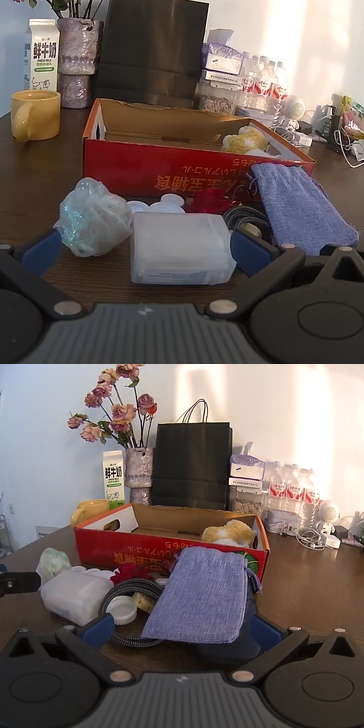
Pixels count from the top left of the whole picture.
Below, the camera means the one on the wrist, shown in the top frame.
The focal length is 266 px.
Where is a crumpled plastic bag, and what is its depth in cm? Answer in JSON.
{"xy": [93, 216], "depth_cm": 20.1}
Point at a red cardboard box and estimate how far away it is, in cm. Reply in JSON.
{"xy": [194, 173], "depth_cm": 31.9}
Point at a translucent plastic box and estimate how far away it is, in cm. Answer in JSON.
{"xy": [180, 251], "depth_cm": 19.6}
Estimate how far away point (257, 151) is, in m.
0.401
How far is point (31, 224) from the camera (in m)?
0.252
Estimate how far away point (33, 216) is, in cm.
26.5
